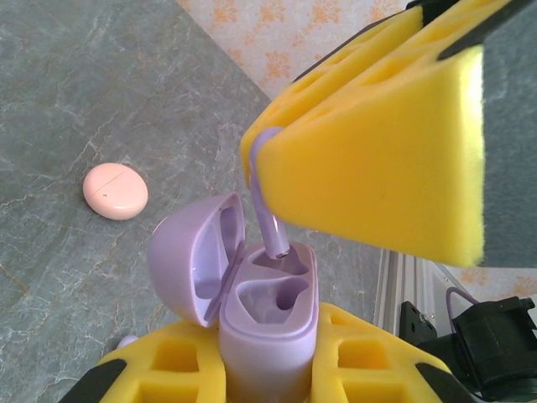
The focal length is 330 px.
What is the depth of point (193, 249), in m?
0.06
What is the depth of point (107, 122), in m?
0.32
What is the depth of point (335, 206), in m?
0.06
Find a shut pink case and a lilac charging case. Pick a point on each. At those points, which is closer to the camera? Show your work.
Shut pink case: pixel (116, 191), depth ~ 25.5 cm
Lilac charging case: pixel (271, 315), depth ~ 7.2 cm
Compare the depths: 7.2 < 25.5
Closer to the camera: lilac charging case
